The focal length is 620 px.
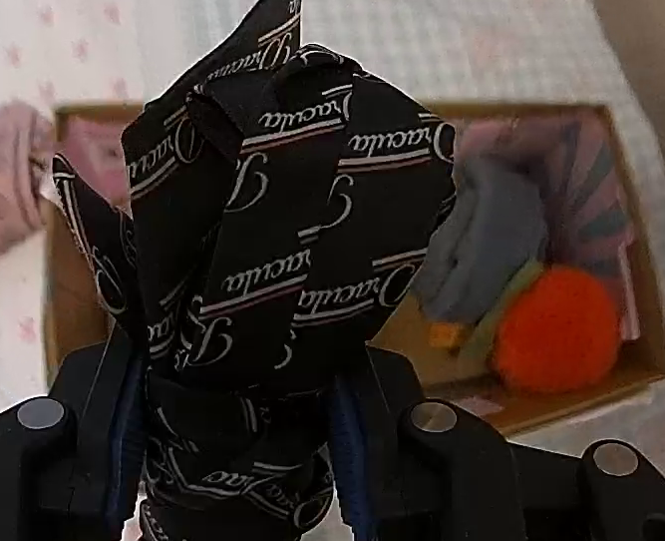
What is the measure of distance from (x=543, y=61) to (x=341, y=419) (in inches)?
17.49

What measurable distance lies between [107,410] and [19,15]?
14.93 inches

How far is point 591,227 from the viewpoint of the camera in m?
0.362

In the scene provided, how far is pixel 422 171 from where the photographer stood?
0.091m

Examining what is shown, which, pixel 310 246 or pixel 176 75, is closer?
pixel 310 246

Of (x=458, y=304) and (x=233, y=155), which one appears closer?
(x=233, y=155)

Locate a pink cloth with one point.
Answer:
(0, 185)

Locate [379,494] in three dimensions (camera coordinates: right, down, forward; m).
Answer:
(0.007, 0.029, 0.077)

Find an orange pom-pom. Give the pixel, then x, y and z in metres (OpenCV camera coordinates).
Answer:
[558,329], at (0.121, 0.035, 0.313)

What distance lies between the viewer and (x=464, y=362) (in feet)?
1.259

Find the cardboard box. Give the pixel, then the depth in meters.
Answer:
[638,235], 0.327 meters

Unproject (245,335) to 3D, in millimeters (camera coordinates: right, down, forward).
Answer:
(-13, 10, 91)

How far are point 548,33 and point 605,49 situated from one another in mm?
62

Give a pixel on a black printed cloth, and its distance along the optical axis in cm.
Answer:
(269, 225), 8.6 cm

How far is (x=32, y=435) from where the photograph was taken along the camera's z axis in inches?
2.90

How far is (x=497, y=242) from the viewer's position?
0.339m

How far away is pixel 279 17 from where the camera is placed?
0.091 meters

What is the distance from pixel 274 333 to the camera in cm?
9.3

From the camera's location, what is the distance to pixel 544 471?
0.081 meters

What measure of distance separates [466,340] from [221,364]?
0.966 ft

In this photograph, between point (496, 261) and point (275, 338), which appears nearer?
point (275, 338)
